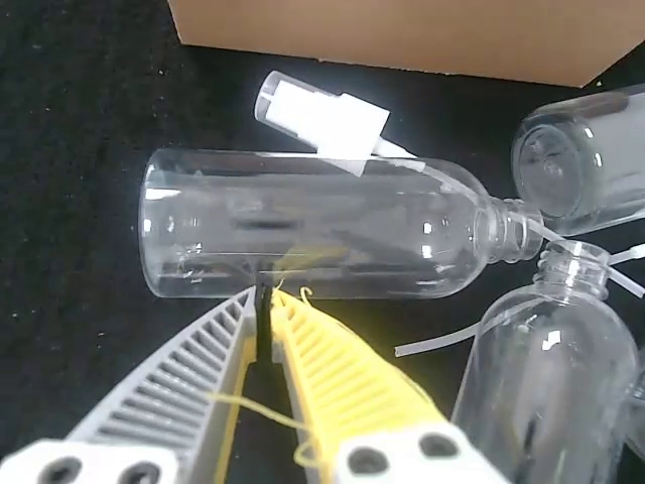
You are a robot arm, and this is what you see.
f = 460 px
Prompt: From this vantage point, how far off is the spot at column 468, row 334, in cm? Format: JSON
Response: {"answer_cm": 14.9}

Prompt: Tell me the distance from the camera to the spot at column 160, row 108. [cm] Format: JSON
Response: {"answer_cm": 16.2}

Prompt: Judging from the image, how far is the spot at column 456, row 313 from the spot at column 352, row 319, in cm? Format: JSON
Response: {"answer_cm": 3.4}

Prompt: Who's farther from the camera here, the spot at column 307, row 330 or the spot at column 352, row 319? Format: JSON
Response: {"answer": "spot at column 352, row 319"}

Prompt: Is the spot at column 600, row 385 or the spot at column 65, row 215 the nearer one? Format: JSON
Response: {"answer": "spot at column 600, row 385"}

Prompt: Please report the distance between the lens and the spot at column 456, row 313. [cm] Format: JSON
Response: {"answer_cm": 15.1}

